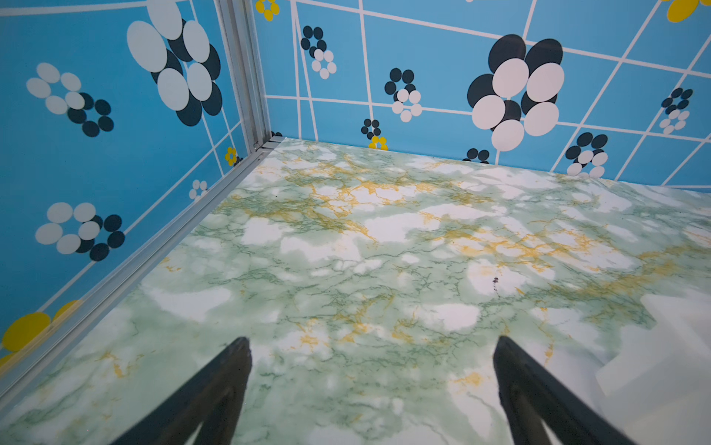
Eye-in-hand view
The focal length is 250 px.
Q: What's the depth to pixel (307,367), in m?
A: Approx. 0.182 m
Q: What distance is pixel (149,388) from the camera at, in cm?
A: Approx. 16.7 cm
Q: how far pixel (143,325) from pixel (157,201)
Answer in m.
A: Approx. 0.160 m
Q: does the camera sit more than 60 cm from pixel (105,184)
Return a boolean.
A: False
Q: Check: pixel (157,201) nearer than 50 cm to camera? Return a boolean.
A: True
